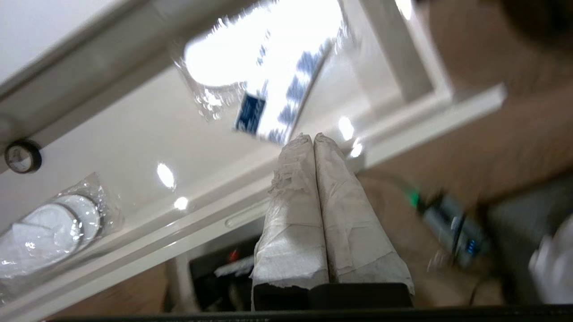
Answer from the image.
Q: Give me the range from the camera to the spot at pixel (x=194, y=178). Report lengths in mm. Reply in plain English.
A: 575 millimeters.
Q: I want to know how far the spot at pixel (x=290, y=82) is from the camera. Report lengths in mm. Reply in plain English.
A: That's 459 millimeters.
Q: At what distance from the camera does the spot at pixel (x=155, y=291) appear in mm? Reply in plain English.
A: The camera is 1095 millimeters from the spot at pixel (x=155, y=291).
Q: Depth-wise, the spot at pixel (x=532, y=111) or the spot at pixel (x=157, y=174): which comes first? Reply in plain English.
A: Pretty sure it's the spot at pixel (x=157, y=174).
Q: Say the depth of the spot at pixel (x=238, y=154). Report lengths in mm. Reply in plain English.
A: Looks like 558 millimeters.
Q: Tell me the distance from the viewpoint to the spot at pixel (x=127, y=116). Report lengths in mm. Reply in plain English.
A: I'd say 565 millimeters.
Q: How far apart, point to point, are the spot at pixel (x=238, y=154) and the spot at pixel (x=155, y=291) in mm? Reply in plain English.
A: Approximately 846 millimeters.
